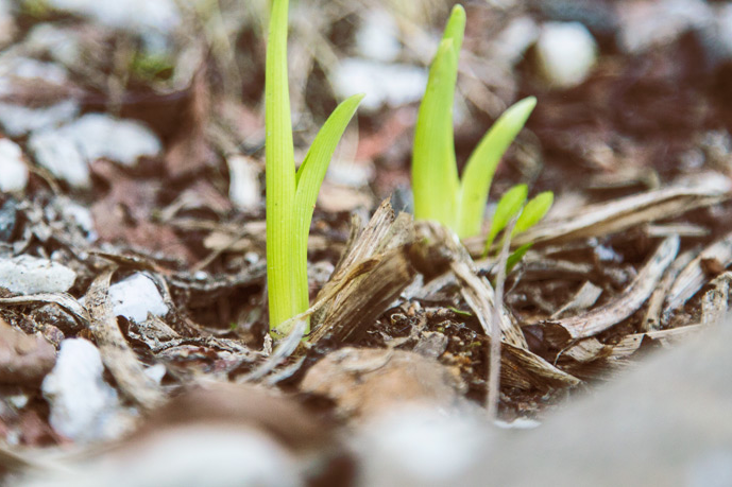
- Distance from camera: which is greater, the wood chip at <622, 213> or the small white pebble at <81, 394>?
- the wood chip
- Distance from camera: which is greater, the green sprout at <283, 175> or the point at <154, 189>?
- the point at <154, 189>
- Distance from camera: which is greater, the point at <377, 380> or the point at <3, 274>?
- the point at <3, 274>
